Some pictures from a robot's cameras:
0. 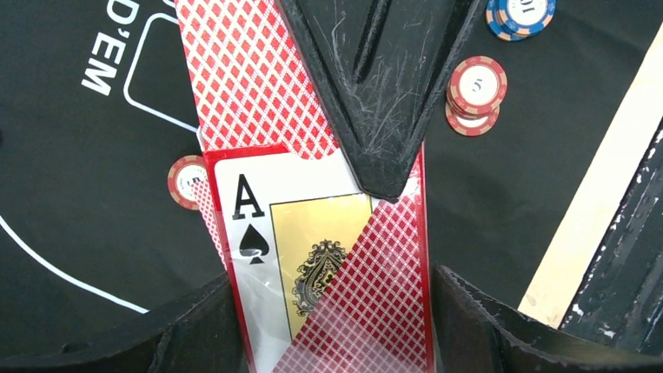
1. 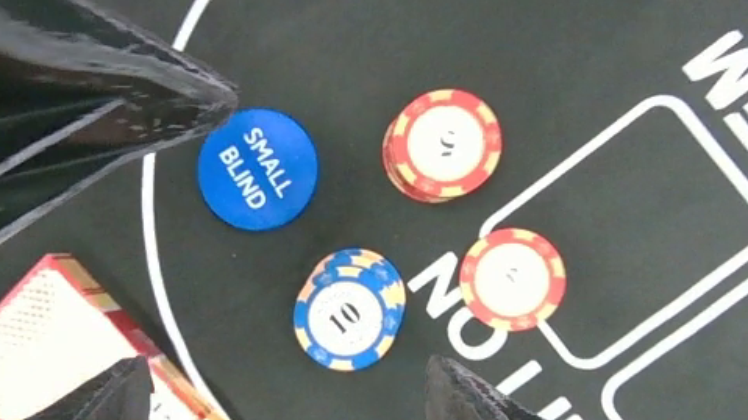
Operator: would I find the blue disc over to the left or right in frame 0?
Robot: Right.
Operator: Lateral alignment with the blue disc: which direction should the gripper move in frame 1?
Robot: Left.
